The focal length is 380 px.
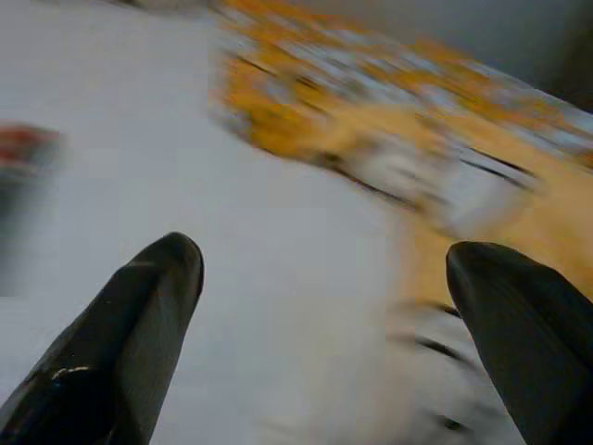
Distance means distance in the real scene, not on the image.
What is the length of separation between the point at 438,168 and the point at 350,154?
0.310ft

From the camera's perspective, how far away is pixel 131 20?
0.871 meters

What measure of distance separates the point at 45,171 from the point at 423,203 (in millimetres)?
357

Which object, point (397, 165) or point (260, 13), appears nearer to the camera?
point (397, 165)

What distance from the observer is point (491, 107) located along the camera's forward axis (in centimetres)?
80.2

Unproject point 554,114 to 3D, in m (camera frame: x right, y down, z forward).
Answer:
(0.571, -0.229, 0.827)

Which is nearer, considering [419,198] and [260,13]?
[419,198]

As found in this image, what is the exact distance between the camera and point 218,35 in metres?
0.872

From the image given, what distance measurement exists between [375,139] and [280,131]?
0.391 feet

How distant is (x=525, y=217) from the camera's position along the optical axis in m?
0.342

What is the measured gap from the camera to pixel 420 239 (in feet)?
1.091

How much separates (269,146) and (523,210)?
11.05 inches

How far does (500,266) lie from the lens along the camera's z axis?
81 mm

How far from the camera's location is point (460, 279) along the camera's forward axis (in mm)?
99

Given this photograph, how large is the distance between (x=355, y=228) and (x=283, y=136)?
0.167 m

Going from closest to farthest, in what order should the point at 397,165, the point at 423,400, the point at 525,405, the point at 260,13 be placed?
the point at 525,405
the point at 423,400
the point at 397,165
the point at 260,13

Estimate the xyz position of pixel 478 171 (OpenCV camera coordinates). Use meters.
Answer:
(0.189, -0.049, 0.388)

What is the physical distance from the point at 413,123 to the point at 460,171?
0.415ft

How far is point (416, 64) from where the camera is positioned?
3.125ft

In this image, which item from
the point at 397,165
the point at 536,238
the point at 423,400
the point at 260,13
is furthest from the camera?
the point at 260,13

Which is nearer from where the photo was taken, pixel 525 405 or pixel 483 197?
pixel 525 405

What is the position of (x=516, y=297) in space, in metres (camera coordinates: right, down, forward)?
(0.043, 0.015, 0.073)

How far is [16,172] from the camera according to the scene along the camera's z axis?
32.5cm
